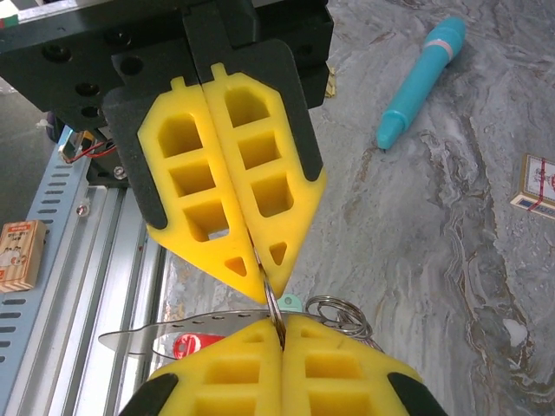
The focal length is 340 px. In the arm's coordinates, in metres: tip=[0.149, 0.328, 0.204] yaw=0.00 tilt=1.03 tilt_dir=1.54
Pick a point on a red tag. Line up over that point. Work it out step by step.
Red tag: pixel (186, 345)
Going straight down, the gripper lands at: (269, 396)
Gap right in the picture ≈ -0.063 m
Gap up in the picture ≈ 0.034 m
Picture right, in the arm's axes = (cos(yaw), sin(yaw)) = (cos(0.00), sin(0.00)) = (1.000, 0.000)
Picture up, in the arm's axes = (-sin(yaw), cos(yaw)) = (0.000, 1.000)
Move = gap right · picture right + gap up · picture up = -0.063 · (1.000, 0.000) + 0.034 · (0.000, 1.000) = (-0.063, 0.034) m
Goal = tip + move = (0.149, 0.328) + (-0.063, 0.034) = (0.086, 0.362) m
Length of the move = √((-0.063)² + 0.034²) = 0.072 m
Lined up to begin with (within 0.02 m)? 0.072 ≥ 0.02, so no
